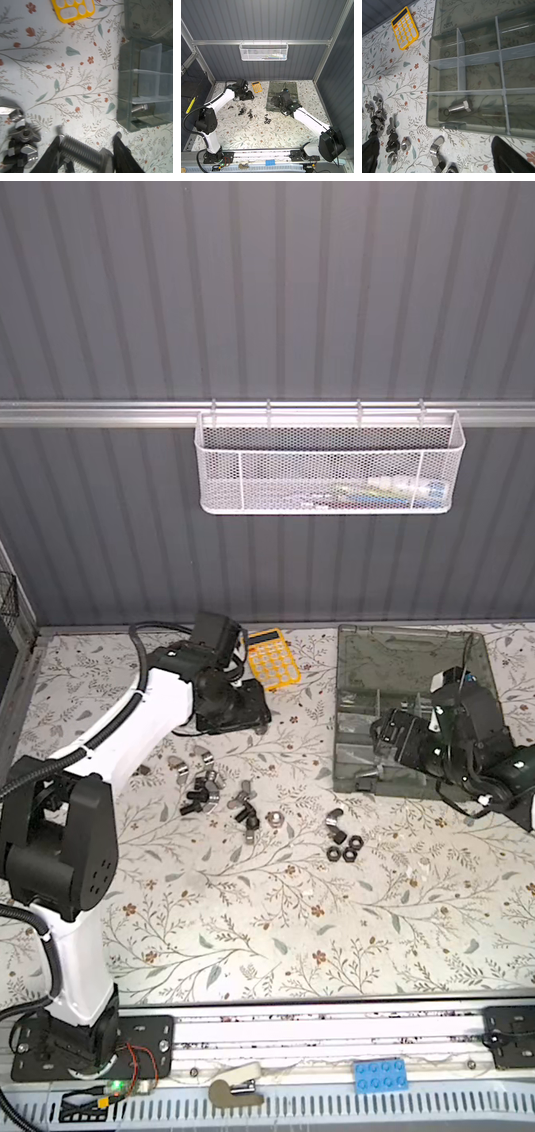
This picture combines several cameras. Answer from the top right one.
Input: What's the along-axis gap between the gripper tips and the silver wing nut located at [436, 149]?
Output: 9.4 centimetres
